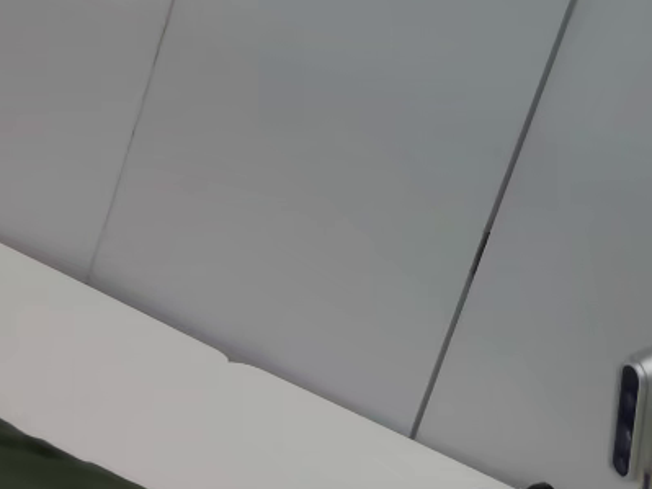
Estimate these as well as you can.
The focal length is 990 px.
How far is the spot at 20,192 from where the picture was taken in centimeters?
104.4
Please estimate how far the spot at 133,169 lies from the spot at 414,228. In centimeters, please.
29.6
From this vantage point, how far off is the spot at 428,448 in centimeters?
89.8
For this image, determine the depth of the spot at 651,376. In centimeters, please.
56.5
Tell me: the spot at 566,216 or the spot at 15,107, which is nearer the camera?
spot at 566,216
